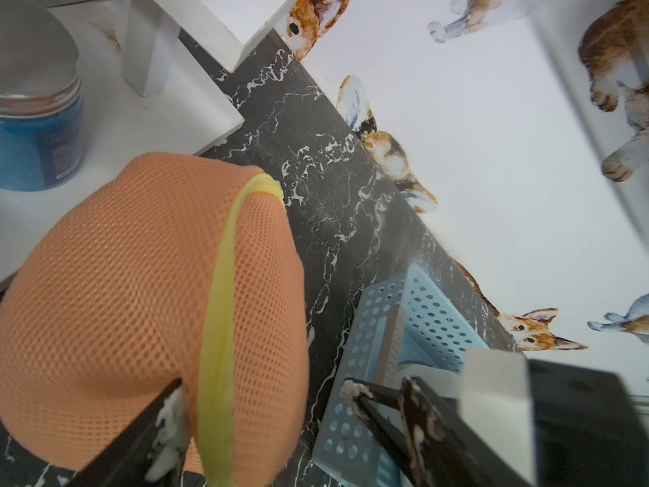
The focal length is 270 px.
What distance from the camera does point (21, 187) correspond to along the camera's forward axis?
0.494 ft

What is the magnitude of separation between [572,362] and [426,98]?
0.703 metres

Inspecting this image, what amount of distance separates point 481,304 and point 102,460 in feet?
2.256

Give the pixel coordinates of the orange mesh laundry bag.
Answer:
(130, 294)

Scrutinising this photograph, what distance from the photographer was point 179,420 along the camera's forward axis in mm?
82

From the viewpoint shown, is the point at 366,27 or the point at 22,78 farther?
the point at 366,27

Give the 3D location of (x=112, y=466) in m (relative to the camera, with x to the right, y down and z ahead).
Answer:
(-0.047, 0.046, 0.057)

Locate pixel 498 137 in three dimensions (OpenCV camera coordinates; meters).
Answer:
(0.270, -0.157, 0.452)

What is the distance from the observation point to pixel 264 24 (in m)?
0.137

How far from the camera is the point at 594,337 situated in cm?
64.9

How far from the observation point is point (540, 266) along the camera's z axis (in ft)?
1.908

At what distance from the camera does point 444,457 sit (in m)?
0.076

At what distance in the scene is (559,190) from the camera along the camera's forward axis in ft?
1.570

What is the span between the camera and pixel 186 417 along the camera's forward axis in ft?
0.274

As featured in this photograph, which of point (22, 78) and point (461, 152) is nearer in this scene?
point (22, 78)

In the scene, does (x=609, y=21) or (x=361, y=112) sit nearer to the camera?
(x=609, y=21)

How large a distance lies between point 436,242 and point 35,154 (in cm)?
58.2

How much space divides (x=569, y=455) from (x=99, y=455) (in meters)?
0.151
